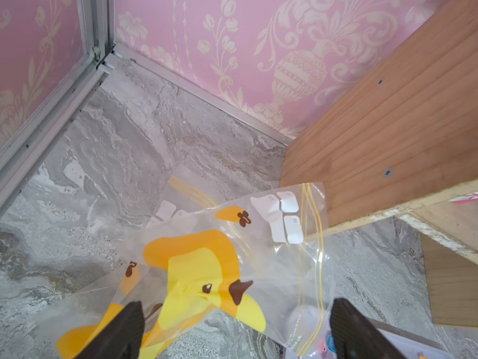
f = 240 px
the ziploc bag at (207, 275) offset from gripper (L/R): left 2.1 cm
end effector to the ziploc bag at (207, 275) axial: 5.1 cm
